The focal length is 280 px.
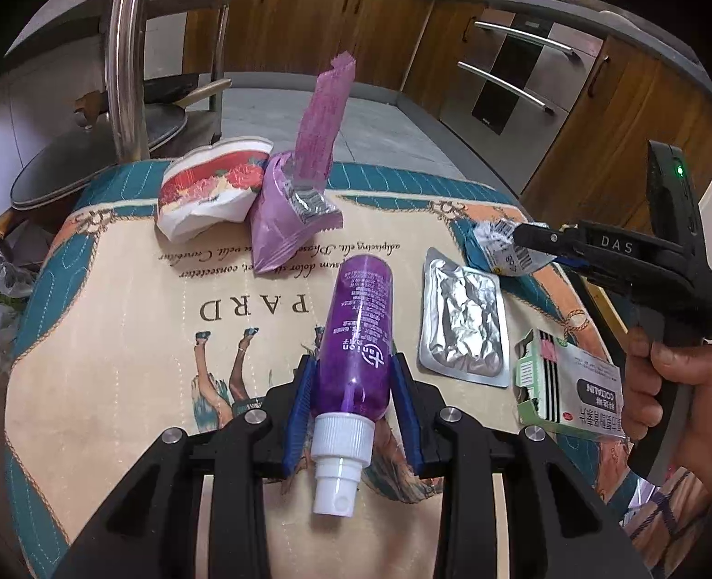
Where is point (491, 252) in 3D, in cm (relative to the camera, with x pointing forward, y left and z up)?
(20.7, -11.0, 3.0)

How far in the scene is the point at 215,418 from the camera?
107 mm

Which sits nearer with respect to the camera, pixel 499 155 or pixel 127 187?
pixel 127 187

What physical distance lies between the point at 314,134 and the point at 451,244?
0.482 ft

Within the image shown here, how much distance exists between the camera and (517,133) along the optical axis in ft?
2.173

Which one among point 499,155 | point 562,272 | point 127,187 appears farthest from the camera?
point 499,155

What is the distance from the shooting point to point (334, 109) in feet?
0.447

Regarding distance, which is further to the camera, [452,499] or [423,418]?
[423,418]

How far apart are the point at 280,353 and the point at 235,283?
5.1 cm

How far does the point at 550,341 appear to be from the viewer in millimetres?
166

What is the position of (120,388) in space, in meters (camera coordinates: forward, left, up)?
(0.096, 0.116, -0.048)

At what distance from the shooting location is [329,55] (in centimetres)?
106.8

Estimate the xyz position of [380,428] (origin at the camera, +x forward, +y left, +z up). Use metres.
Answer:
(0.124, -0.012, -0.067)

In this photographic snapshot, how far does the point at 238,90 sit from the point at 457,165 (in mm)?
1103

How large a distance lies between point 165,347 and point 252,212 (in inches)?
3.68

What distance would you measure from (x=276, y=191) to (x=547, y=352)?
0.203 meters

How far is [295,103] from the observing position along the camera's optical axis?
1.039m

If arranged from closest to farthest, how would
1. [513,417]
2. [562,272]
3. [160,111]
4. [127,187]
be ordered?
[513,417] < [127,187] < [562,272] < [160,111]

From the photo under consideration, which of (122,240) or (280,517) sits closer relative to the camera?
(280,517)

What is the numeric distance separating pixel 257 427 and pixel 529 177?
0.870 meters

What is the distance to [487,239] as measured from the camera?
0.208 metres

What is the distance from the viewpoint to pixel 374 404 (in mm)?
101

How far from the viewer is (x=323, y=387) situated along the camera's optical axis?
0.336 ft
